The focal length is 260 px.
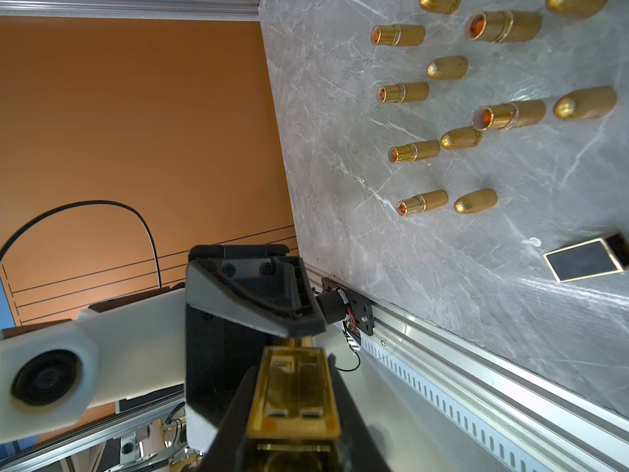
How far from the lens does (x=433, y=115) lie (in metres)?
0.312

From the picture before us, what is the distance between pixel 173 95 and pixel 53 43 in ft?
0.905

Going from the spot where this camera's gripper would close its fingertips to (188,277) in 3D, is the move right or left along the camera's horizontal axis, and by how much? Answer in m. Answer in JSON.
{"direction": "left", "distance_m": 0.059}

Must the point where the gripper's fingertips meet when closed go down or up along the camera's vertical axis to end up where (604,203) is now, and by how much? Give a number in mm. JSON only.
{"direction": "up", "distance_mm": 71}

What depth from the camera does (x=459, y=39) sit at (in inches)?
10.47

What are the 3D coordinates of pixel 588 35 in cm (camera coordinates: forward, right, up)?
(19.2, 18.5, 12.6)

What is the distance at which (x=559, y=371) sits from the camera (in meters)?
0.256

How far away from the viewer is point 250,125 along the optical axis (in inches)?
30.68

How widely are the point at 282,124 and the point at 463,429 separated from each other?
2.326 ft

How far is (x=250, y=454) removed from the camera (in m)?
0.063

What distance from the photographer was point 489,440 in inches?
13.39

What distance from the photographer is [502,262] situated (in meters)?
0.280

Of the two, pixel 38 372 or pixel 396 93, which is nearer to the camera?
pixel 38 372

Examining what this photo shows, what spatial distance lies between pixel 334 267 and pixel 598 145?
1.546 ft

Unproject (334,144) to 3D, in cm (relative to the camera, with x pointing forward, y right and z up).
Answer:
(51.3, 3.6, 16.5)

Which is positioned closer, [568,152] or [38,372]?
[38,372]

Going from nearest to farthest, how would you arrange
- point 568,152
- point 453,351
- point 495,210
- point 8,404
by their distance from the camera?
point 8,404 → point 568,152 → point 495,210 → point 453,351

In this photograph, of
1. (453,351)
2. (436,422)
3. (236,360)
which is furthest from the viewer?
(436,422)

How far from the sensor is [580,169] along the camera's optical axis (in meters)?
0.213

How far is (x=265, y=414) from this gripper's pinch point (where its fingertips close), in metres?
0.029

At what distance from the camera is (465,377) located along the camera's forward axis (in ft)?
1.163

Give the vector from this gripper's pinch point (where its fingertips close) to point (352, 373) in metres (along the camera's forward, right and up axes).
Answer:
(0.576, 0.097, -0.267)

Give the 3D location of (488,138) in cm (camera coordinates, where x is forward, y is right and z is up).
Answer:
(26.4, 16.4, 8.7)

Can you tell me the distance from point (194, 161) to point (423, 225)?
0.638 meters

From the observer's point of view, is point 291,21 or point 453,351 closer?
point 453,351

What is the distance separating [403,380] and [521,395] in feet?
0.662

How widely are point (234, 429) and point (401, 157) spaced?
11.17 inches
